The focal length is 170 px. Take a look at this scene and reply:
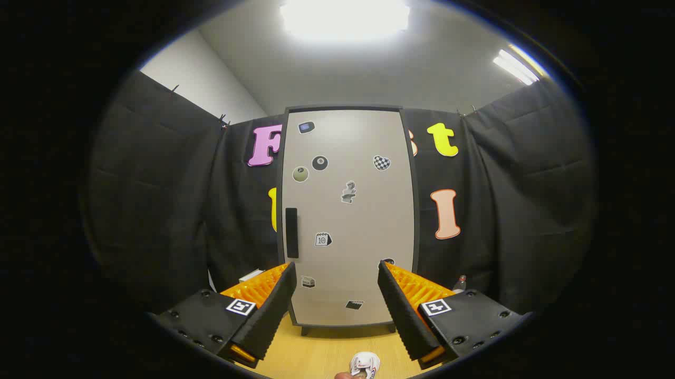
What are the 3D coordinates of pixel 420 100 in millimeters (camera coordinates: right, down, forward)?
(842, -1187, 1442)

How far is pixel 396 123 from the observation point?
45.9 centimetres

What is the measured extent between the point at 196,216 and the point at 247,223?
368 mm

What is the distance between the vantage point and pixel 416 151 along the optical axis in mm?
947

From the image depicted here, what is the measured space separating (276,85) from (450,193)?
191.3cm

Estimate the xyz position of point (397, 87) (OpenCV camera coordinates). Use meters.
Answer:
(0.576, -1.279, 1.364)

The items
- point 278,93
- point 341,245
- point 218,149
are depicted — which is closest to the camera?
point 341,245

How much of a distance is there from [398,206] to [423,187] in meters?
0.587

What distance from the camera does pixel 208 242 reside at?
34.33 inches

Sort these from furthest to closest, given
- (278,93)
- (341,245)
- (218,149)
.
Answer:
(278,93), (218,149), (341,245)

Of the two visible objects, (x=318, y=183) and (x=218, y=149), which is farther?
(x=218, y=149)

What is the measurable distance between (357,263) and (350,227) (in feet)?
0.380

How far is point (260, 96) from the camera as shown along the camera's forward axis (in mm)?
1441

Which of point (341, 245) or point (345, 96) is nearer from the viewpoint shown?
point (341, 245)

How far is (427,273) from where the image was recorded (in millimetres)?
831

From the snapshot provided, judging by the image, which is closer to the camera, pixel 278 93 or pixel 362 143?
pixel 362 143

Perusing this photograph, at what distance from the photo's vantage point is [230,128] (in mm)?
1043

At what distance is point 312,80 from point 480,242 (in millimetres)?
2052

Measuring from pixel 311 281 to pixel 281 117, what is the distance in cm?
111.6

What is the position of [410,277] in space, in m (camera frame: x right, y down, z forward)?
(0.052, 0.071, 0.111)

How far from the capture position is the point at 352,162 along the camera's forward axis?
449 mm

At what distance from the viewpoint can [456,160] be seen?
2.874 ft

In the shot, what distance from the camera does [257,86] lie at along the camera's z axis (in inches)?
51.28
